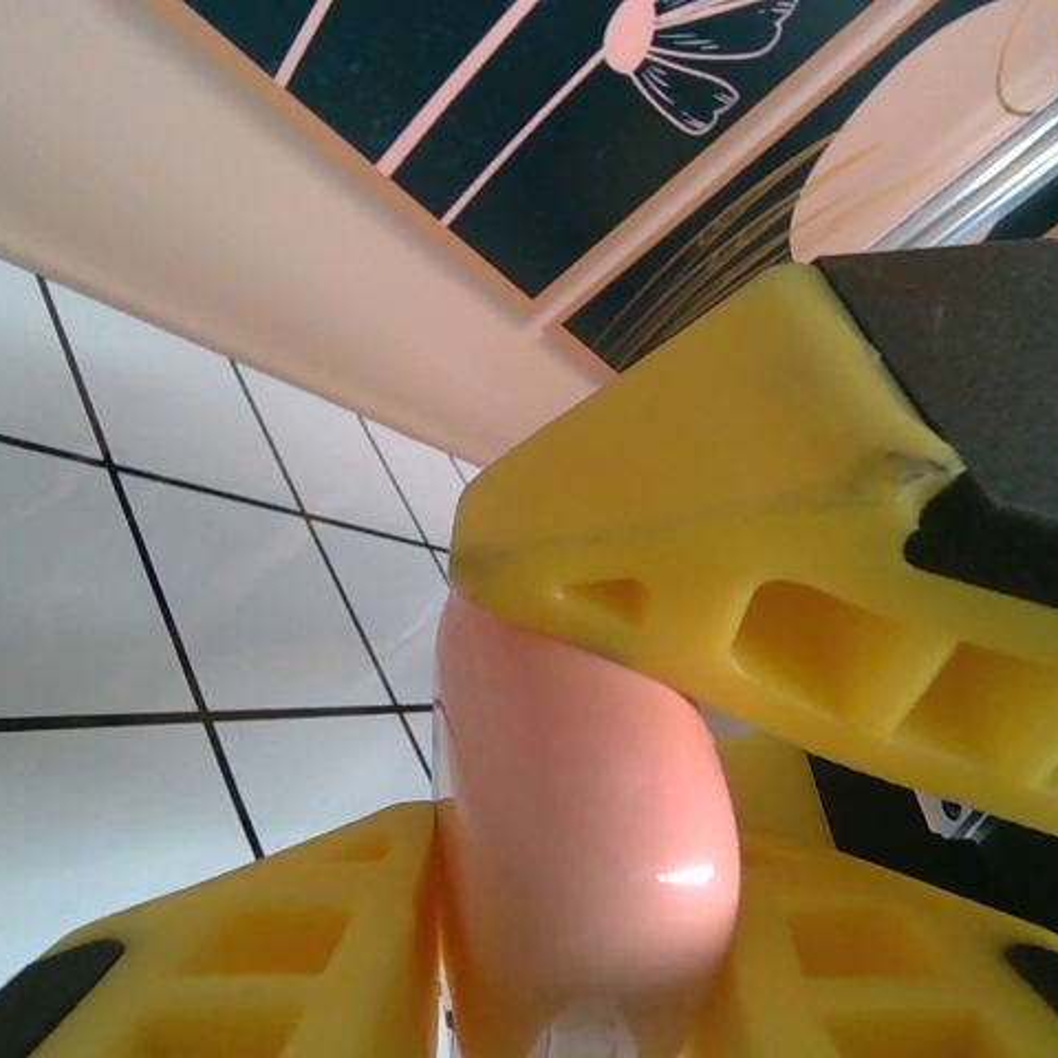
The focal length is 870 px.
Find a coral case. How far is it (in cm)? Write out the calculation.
Position in the image: (587, 862)
Edges: (580, 652), (601, 999)
Span in pixels = √((601 - 580)² + (999 - 652)²) = 348 px
True span ≈ 2.4 cm
Distance = focal length × true span / span in pixels = 870 × 2.4 / 348 = 6.0 cm
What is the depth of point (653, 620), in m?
0.064
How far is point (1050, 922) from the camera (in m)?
0.113
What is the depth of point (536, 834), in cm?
6.4
